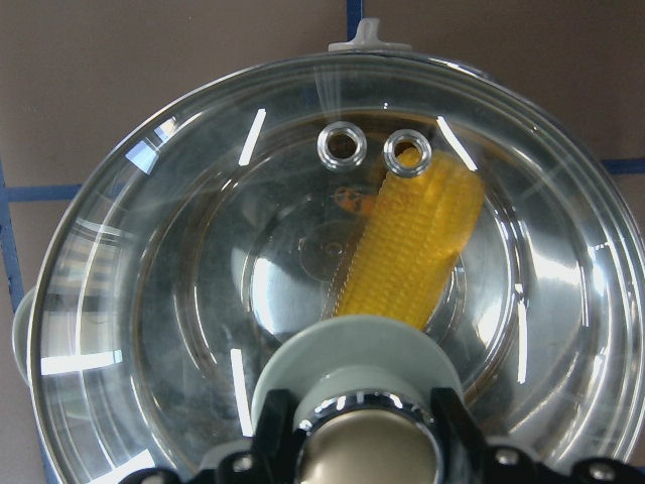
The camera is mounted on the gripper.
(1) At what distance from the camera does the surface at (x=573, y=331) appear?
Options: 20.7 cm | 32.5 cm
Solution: 20.7 cm
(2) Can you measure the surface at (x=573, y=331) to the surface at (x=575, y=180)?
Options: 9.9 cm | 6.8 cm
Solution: 6.8 cm
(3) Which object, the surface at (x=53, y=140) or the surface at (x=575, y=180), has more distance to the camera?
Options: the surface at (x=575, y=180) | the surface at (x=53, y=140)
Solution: the surface at (x=53, y=140)
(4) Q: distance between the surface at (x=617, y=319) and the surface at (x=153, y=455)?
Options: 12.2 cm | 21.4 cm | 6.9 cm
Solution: 21.4 cm
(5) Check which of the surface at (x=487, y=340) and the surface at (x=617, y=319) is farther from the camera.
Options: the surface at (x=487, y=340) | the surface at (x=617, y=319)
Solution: the surface at (x=487, y=340)
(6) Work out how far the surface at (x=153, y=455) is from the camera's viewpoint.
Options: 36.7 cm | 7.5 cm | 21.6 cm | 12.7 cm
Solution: 21.6 cm
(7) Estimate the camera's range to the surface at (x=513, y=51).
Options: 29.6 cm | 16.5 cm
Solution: 29.6 cm
